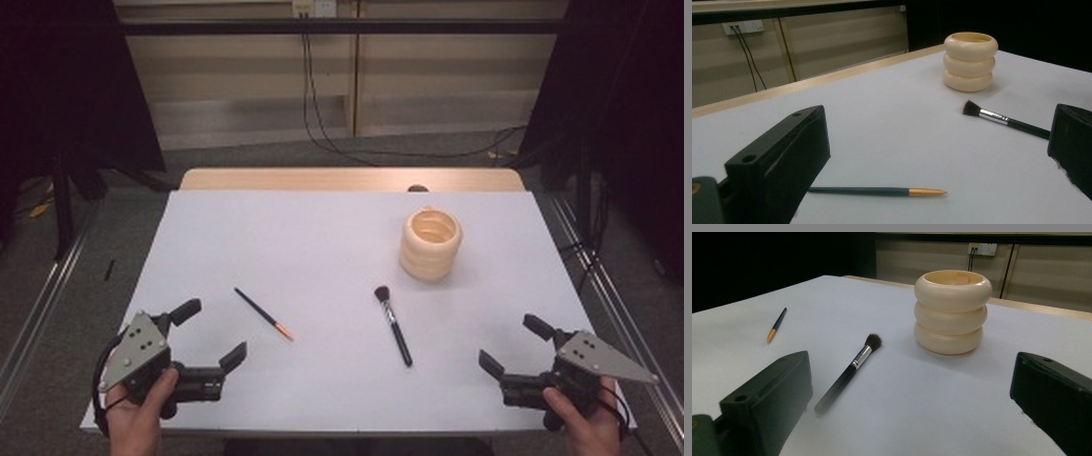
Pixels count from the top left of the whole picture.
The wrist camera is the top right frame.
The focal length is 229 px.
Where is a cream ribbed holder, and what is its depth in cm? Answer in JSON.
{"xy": [969, 61], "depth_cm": 41.7}
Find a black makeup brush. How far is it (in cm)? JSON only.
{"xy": [1006, 120], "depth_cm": 35.0}
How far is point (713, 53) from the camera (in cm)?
117.9
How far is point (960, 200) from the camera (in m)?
0.236
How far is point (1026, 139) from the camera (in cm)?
32.3
